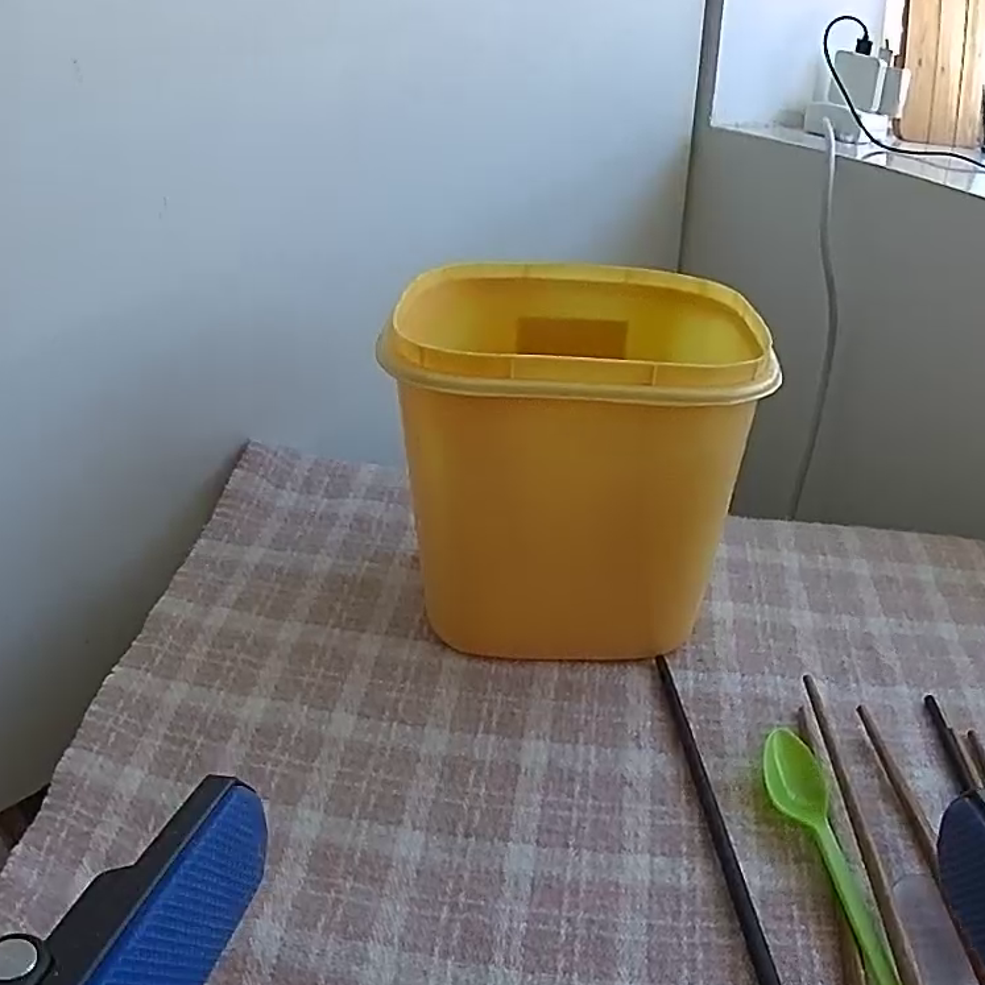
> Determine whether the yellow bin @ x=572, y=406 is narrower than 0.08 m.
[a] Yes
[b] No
[b]
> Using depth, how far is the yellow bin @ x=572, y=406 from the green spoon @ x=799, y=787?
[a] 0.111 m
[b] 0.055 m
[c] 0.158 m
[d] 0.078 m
[c]
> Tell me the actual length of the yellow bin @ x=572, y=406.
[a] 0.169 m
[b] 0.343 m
[a]
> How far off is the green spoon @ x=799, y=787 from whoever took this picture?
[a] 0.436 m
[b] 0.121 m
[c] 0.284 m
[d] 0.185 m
[c]
